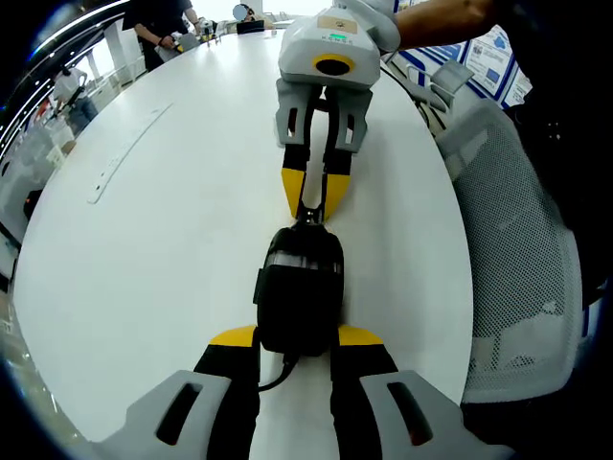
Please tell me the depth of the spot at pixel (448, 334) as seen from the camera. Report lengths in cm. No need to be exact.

17 cm

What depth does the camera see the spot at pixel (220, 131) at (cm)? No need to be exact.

28 cm

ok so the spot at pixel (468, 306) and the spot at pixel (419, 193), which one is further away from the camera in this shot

the spot at pixel (419, 193)

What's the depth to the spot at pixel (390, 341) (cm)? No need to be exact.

17 cm

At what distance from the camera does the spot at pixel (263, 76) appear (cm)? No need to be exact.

40 cm

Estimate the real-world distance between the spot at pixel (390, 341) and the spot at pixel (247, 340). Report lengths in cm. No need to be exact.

15 cm

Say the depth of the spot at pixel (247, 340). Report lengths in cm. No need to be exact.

9 cm

